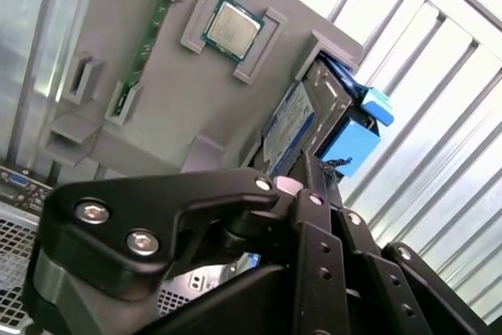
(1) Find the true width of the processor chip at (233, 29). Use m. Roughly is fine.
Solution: 0.04 meters
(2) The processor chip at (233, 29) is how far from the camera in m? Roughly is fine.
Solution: 0.27 meters
